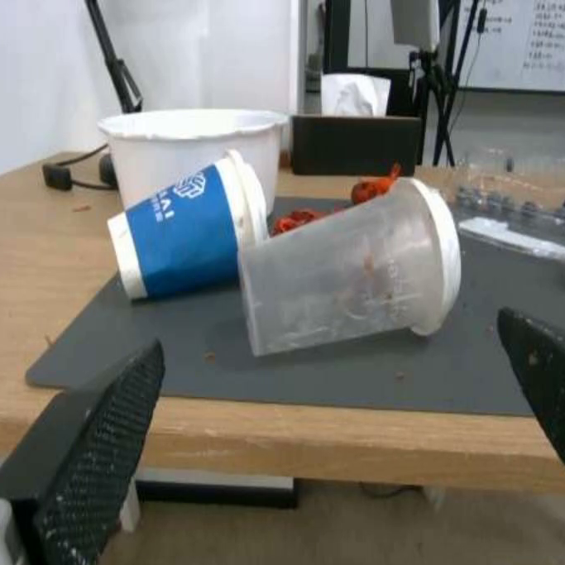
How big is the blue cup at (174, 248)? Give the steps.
True size: about 12.9 cm
Edge pixels: (121, 278), (265, 198)
Apparent size = sqrt((265 - 121)^2 + (278 - 198)^2) = 165 px
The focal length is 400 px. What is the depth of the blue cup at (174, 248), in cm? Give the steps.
Depth = focal length * true size / apparent size = 400 * 12.9 / 165 = 31.3 cm
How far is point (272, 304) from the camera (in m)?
0.26
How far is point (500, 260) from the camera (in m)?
0.43
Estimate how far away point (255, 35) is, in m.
0.72
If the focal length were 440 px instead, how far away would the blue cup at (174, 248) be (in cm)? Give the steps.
Depth = focal length * true size / apparent size = 440 * 12.9 / 165 = 34.4 cm
